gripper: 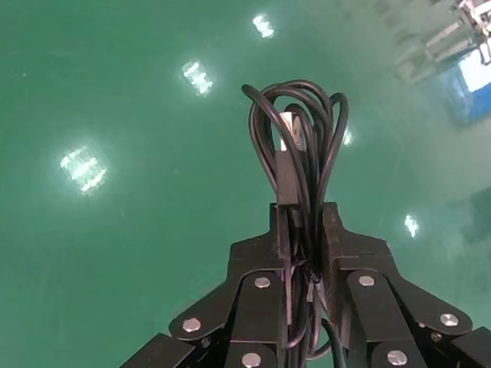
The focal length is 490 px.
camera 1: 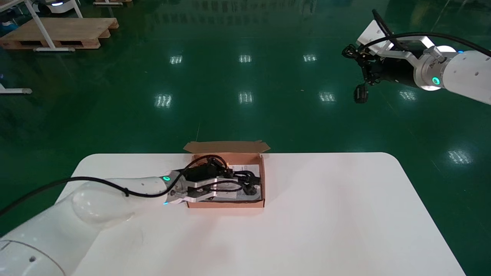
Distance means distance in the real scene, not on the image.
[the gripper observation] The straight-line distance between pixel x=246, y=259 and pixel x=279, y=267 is 1 cm.
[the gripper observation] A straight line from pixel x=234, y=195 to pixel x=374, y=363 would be 77 cm long.
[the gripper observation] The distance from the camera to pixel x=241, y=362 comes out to 9 cm.
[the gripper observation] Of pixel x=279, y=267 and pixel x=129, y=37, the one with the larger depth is pixel x=129, y=37.
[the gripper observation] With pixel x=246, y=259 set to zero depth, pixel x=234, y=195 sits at 73 cm.
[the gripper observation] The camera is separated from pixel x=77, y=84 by 71 cm.
